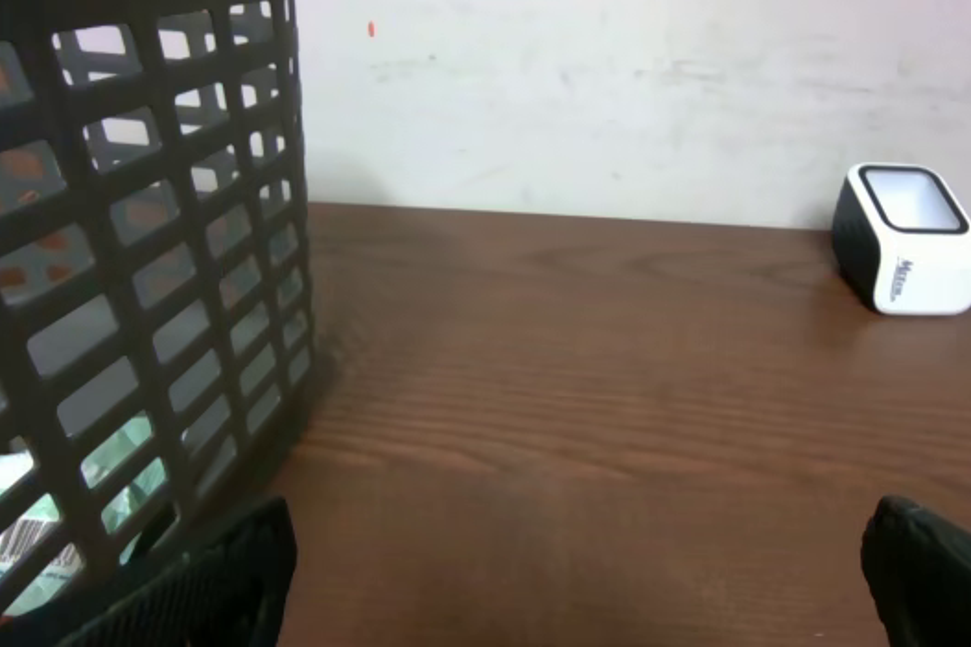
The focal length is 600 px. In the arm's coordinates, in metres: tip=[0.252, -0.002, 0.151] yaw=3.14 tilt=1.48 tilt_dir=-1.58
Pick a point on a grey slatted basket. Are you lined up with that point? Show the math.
Grey slatted basket: at (150, 323)
Going straight down, the gripper lands: below the image
Error right in the image ≈ -0.137 m
Error up in the image ≈ 0.101 m
Image right, in the arm's axes = (cos(yaw), sin(yaw)) = (cos(3.14), sin(3.14)) = (-1.000, 0.002)
Image up, in the arm's axes = (-sin(yaw), cos(yaw)) = (-0.002, -1.000)
Move = error right * image right + error up * image up = -0.137 * (-1.000, 0.002) + 0.101 * (-0.002, -1.000) = (0.137, -0.101) m
New position = tip + move = (0.252, -0.002) + (0.137, -0.101) = (0.389, -0.103) m
Length of the move = sqrt(0.137^2 + (-0.101)^2) = 0.170 m
Lined up (within 0.02 m)? 0.170 >= 0.02, so no
